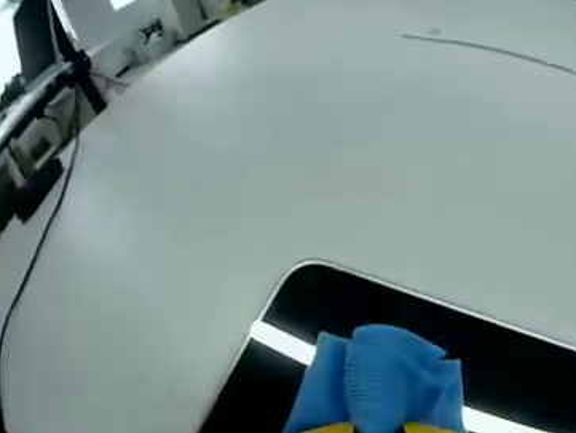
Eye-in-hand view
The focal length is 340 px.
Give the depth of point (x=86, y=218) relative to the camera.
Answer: 29.7 cm
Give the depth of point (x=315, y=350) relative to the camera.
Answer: 13.1 cm
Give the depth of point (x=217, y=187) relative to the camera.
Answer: 24.7 cm
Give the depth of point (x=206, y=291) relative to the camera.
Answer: 18.8 cm
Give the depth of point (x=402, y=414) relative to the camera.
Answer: 9.2 cm
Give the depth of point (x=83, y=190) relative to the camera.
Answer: 34.1 cm
